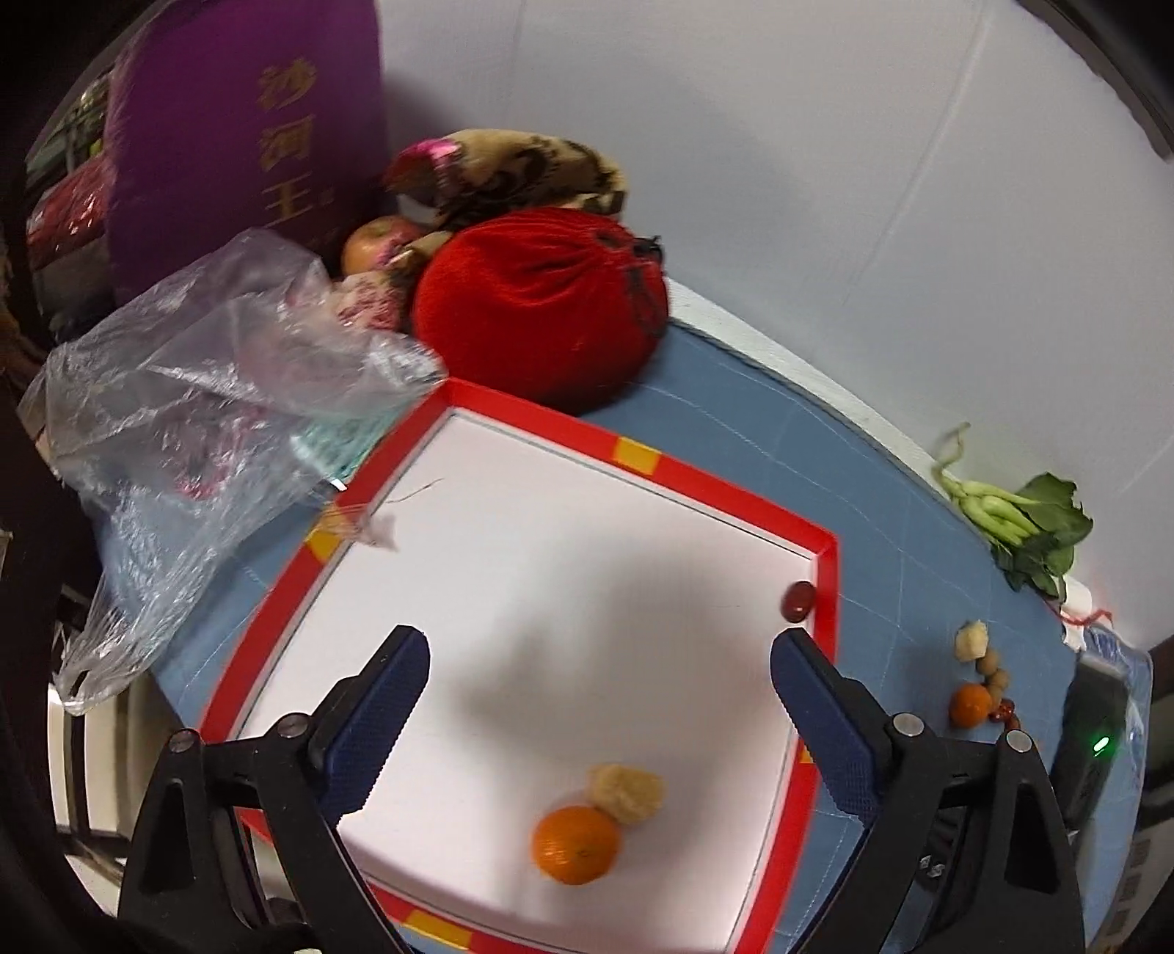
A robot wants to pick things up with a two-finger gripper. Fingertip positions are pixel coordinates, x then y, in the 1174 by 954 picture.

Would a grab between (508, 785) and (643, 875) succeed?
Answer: Yes

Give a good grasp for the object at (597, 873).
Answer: [[543, 779], [641, 853]]

